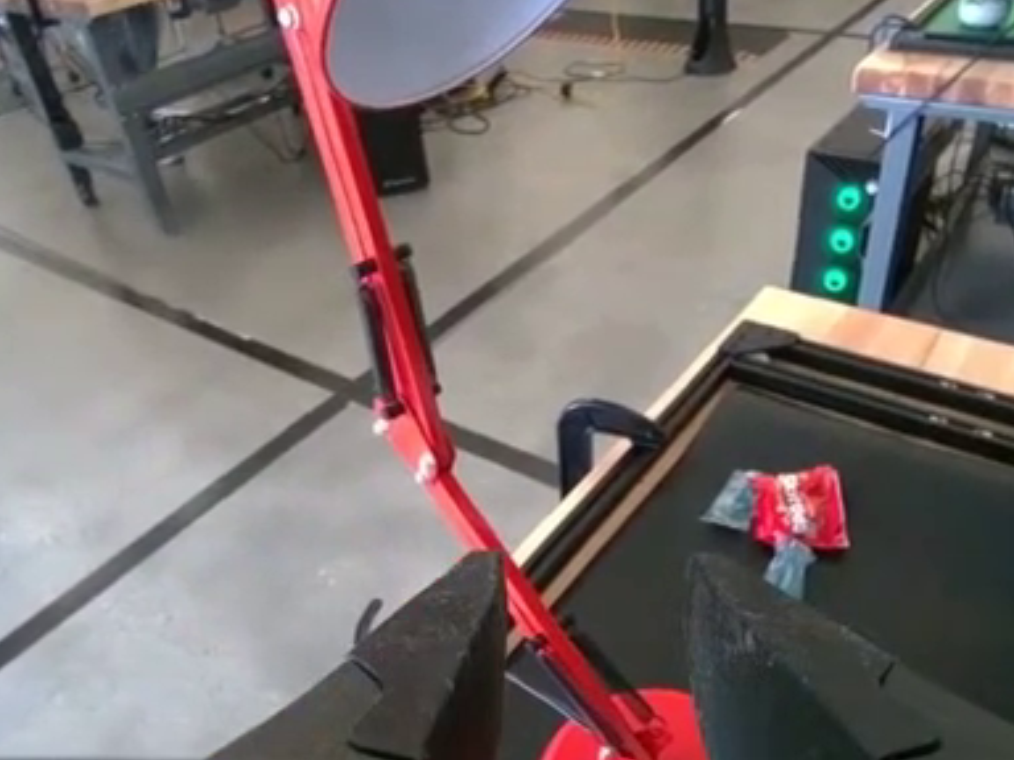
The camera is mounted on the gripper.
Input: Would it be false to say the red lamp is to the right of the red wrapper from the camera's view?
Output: Yes
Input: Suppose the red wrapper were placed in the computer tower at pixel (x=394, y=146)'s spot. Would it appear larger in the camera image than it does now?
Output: No
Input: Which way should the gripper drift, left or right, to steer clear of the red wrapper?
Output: Left
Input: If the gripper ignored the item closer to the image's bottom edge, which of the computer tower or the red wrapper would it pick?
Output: The computer tower
